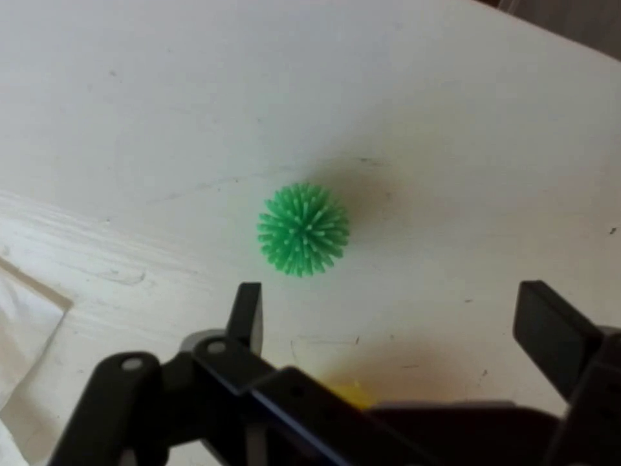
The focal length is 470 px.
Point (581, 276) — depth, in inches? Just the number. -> 8.8
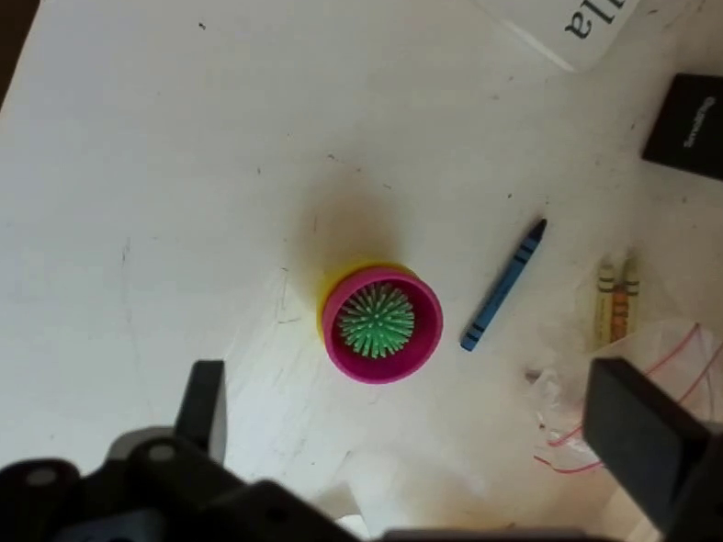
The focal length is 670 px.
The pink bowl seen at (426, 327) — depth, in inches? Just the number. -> 13.4
